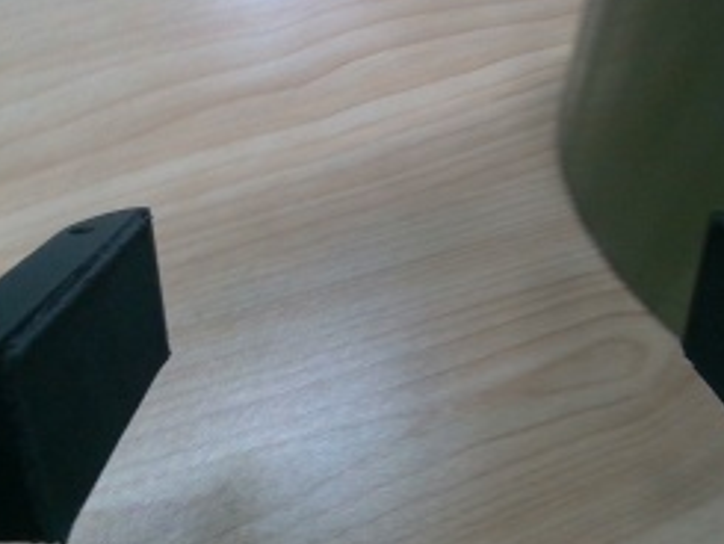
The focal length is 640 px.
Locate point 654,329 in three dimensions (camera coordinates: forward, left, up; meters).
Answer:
(0.151, -0.071, -0.014)

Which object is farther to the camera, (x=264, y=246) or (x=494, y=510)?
(x=264, y=246)

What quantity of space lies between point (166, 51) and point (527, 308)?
5.36 inches

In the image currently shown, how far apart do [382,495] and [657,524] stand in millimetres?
56

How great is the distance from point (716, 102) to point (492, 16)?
11.6cm

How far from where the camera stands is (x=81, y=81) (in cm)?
19.4

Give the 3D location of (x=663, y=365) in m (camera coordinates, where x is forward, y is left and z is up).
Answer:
(0.146, -0.070, -0.022)

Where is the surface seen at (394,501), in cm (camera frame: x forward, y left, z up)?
(13.0, -0.7, -4.6)

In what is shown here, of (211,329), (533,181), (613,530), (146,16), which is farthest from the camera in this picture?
(146,16)

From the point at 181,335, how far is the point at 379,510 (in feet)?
0.194

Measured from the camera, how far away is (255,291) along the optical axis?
15.6 centimetres

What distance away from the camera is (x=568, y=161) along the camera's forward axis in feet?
0.565

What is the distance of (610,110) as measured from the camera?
0.478ft

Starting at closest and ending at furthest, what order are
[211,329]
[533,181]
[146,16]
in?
[211,329], [533,181], [146,16]

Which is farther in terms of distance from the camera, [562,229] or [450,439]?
[562,229]

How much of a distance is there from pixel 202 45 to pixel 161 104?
0.093 ft

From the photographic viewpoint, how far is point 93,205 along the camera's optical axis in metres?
0.169

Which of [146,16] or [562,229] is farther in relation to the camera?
[146,16]

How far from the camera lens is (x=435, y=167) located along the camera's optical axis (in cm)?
17.8

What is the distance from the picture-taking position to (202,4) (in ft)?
0.706

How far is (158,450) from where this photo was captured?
13.5cm

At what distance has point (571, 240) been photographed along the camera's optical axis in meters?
0.165

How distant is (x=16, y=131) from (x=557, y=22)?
17.3cm
